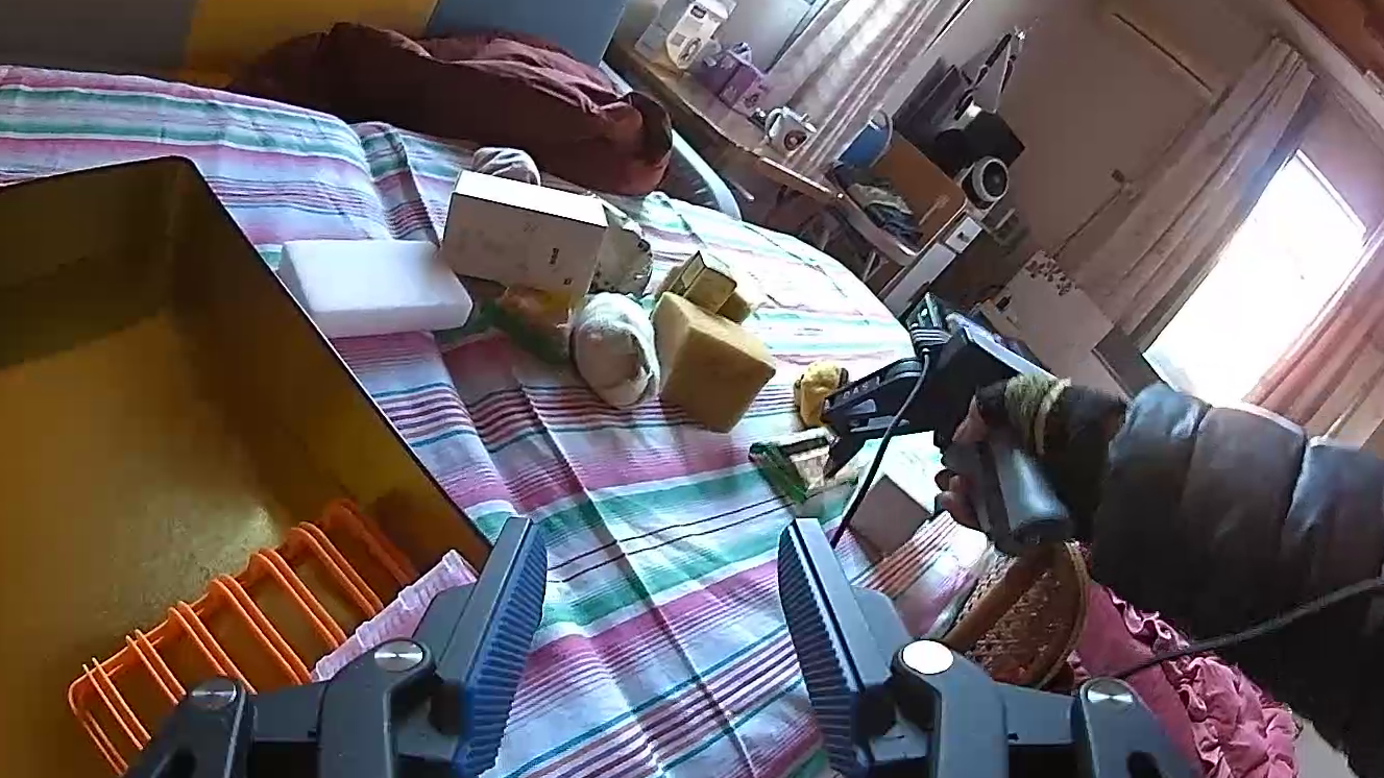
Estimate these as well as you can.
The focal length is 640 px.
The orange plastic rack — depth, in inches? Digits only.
6.6
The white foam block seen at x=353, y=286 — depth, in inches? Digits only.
11.5
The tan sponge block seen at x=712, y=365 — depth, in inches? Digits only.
16.7
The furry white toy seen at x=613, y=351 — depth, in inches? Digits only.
14.6
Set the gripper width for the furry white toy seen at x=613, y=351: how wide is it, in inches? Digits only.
1.9
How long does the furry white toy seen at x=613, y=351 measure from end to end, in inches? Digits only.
2.8
